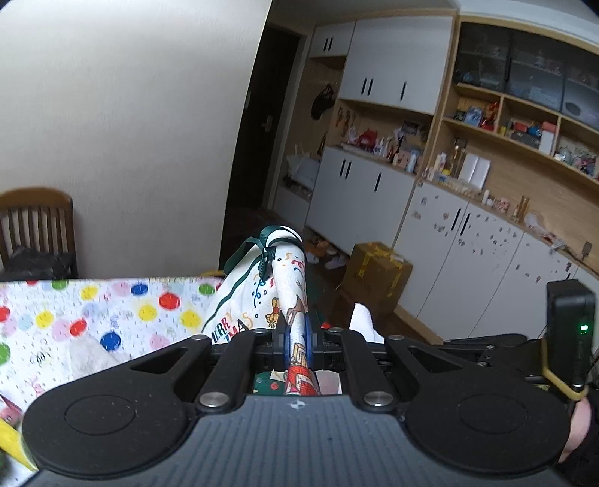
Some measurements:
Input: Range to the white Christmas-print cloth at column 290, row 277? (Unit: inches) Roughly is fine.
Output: 6 inches
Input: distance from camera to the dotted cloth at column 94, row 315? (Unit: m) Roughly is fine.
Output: 0.40 metres
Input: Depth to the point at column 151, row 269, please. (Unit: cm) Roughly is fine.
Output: 123 centimetres
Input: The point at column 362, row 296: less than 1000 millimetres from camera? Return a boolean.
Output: False
